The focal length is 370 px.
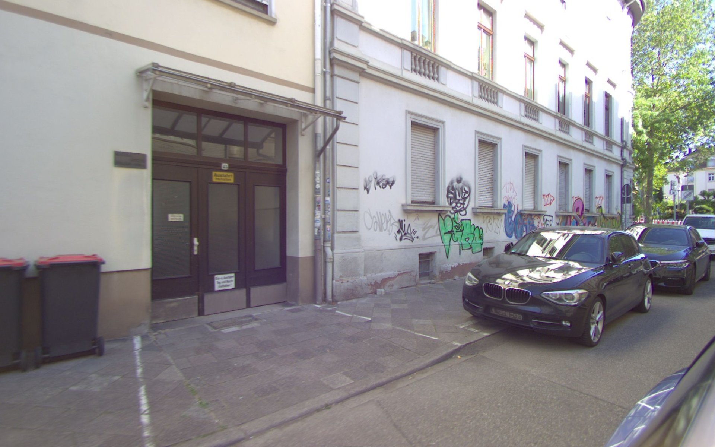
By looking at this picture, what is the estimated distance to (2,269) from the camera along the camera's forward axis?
346cm

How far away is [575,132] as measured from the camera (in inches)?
569

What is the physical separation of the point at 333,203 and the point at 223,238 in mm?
2003

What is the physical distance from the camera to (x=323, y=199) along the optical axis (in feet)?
22.0

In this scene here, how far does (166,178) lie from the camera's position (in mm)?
5371

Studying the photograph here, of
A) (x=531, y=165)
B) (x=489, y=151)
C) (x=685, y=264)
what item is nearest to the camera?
(x=685, y=264)

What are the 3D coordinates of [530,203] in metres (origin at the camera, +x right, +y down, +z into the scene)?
(5.93, -0.52, 12.33)

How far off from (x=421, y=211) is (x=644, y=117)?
21.5 meters

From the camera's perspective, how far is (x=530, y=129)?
39.1 feet

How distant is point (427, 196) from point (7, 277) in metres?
7.40

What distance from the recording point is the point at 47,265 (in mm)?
3632

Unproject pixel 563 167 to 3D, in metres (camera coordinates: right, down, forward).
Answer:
(8.06, -1.92, 14.13)

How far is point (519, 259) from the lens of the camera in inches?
216

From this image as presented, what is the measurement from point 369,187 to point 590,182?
13208 mm

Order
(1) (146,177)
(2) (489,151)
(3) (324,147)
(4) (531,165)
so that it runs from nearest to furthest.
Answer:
(1) (146,177) → (3) (324,147) → (2) (489,151) → (4) (531,165)

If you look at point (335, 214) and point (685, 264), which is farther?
point (685, 264)

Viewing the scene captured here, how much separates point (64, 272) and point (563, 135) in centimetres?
1473

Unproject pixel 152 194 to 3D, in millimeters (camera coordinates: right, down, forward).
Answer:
(-2847, -340, 5258)

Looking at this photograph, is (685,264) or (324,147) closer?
(324,147)

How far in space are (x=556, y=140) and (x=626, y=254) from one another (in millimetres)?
9343

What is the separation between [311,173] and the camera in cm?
654

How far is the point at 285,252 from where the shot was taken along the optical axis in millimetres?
6641

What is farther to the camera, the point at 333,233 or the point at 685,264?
the point at 685,264
